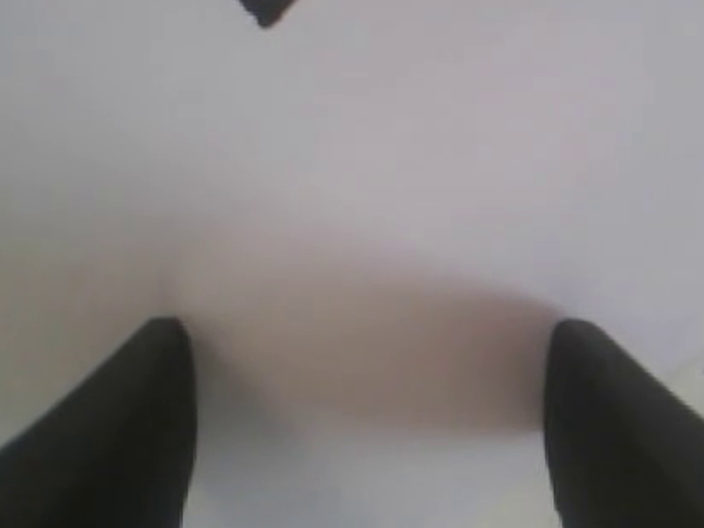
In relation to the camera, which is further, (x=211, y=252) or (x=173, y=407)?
(x=211, y=252)

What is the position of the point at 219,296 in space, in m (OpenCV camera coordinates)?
(-0.021, 0.005, 0.134)

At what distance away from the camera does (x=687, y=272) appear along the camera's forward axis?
5.25 inches

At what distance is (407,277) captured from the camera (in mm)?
133

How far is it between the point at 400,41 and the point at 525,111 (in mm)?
22

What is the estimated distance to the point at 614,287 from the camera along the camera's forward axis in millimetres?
134

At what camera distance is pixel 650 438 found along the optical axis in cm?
8.9

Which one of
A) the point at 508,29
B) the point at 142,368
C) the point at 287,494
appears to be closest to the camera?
the point at 142,368

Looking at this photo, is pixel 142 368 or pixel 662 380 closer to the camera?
pixel 142 368

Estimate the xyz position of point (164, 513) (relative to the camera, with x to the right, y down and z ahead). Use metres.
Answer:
(-0.023, 0.031, 0.108)

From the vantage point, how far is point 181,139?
0.126 metres

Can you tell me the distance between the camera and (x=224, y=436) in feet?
0.462

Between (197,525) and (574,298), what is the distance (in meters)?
0.073

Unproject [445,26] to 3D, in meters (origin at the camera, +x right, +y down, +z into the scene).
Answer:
(0.014, -0.035, 0.122)

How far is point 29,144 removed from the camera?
0.126 m

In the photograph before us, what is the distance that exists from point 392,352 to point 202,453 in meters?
0.035

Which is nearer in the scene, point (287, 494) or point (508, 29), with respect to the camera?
point (508, 29)

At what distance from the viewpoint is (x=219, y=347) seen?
0.136 m

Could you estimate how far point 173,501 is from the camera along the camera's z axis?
0.111 m

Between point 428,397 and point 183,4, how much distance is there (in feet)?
0.237

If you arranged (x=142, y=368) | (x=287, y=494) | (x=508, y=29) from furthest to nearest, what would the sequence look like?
(x=287, y=494), (x=508, y=29), (x=142, y=368)
